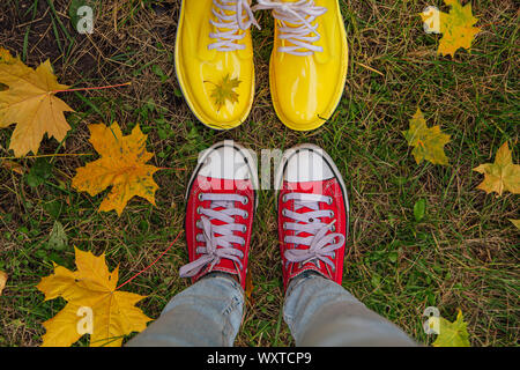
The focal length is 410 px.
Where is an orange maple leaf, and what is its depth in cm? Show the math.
Pixel: (90, 304)
Edge pixels: (41, 281), (142, 330)
Apparent size = √((142 − 41)² + (330 − 281)²) = 112 px
Actual size ≈ 15.5 cm
Distance = focal length × actual size / apparent size = 410 × 15.5 / 112 = 56.7 cm
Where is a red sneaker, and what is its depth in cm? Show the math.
Pixel: (221, 212)
Edge pixels: (213, 271), (230, 141)
Apparent size = √((230 − 213)² + (271 − 141)²) = 131 px
Actual size ≈ 19.2 cm
Distance = focal length × actual size / apparent size = 410 × 19.2 / 131 = 60.1 cm
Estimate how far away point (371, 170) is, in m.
0.61
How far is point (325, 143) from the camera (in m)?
0.61
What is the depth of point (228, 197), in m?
0.61
